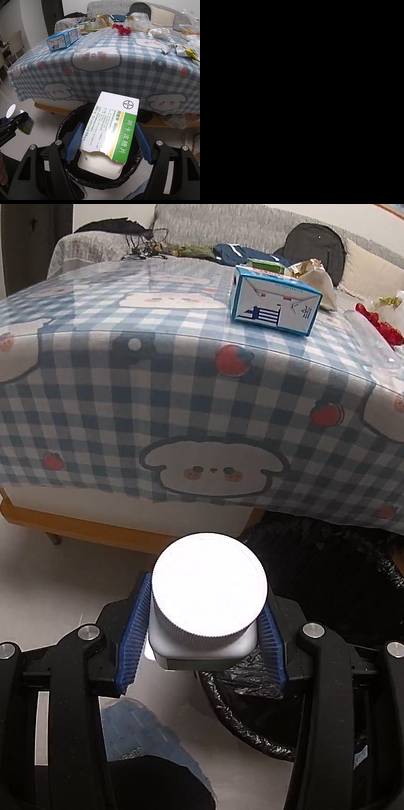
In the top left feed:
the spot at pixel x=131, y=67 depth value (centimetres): 16.6
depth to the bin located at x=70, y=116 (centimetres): 32.6
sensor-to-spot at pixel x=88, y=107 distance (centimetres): 33.7
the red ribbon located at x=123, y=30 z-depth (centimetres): 23.7
